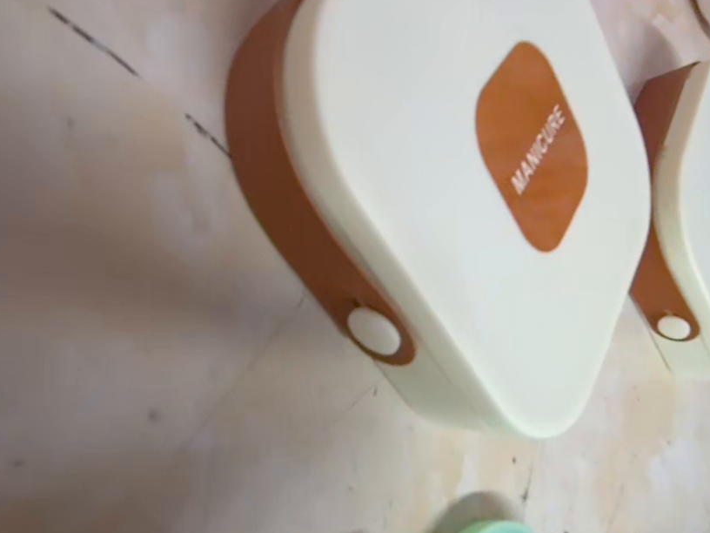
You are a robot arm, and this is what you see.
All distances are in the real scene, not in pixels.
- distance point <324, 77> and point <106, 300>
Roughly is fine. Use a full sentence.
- Measured point to point, point <324, 77> and point <106, 300> are 5 centimeters apart.
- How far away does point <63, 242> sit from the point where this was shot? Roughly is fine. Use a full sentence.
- From the viewpoint of this photo, point <63, 242> is 9 centimeters away.
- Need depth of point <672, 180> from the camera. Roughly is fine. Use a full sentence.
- The distance from the camera to point <672, 180> comes out to 19 centimeters.
